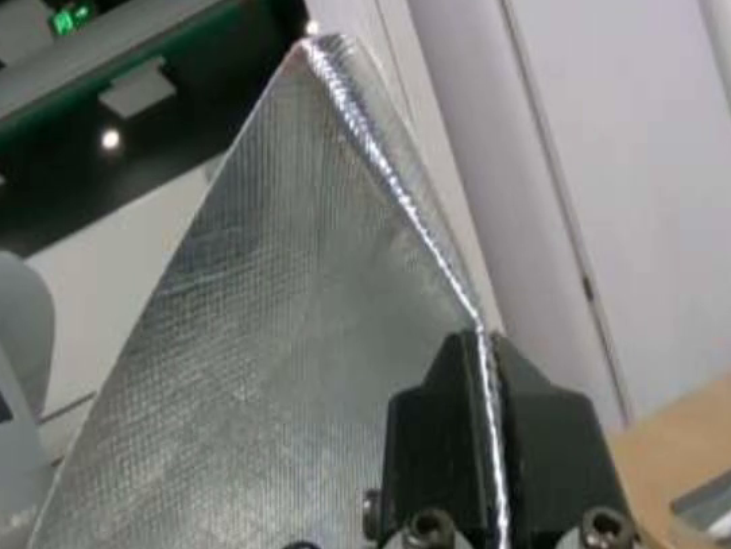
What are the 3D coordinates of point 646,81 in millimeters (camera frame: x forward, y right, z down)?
(1382, 608, -312)

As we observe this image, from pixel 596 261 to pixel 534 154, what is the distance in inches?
8.62

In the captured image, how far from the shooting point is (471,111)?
143.0 centimetres

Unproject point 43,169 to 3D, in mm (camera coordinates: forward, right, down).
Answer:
(4921, -2285, -550)

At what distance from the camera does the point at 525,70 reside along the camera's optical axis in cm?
140.6

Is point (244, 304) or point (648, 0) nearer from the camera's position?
point (244, 304)

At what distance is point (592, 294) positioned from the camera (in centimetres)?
137.8

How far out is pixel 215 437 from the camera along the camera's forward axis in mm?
155

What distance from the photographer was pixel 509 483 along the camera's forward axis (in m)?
0.103

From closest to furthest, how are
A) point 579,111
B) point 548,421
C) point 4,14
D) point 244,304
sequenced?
point 548,421 < point 244,304 < point 579,111 < point 4,14

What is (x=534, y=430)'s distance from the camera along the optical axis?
0.358 ft

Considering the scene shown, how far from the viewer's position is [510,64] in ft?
4.646

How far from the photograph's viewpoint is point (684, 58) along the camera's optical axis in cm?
138.2

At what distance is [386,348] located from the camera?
0.498ft

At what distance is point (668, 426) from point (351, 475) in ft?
2.722

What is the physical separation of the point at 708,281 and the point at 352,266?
142.2 centimetres

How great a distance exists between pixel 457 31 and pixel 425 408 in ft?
4.581

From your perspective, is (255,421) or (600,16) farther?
(600,16)

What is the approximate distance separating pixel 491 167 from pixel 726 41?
1.784ft

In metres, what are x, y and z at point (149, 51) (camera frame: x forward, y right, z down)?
(4.163, -1.296, -0.999)

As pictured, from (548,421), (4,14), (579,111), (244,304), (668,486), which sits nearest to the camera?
(548,421)
